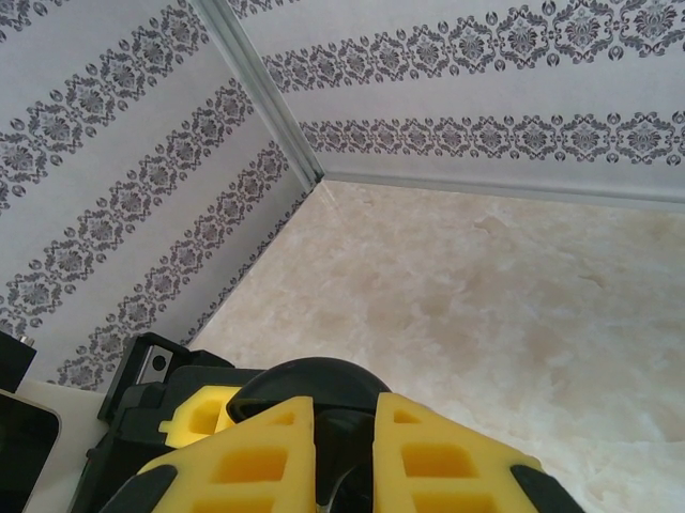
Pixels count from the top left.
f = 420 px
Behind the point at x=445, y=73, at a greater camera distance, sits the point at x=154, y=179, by 11.1 cm.
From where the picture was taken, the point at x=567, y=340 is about 43.4 cm away.
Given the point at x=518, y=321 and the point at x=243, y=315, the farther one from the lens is the point at x=243, y=315.
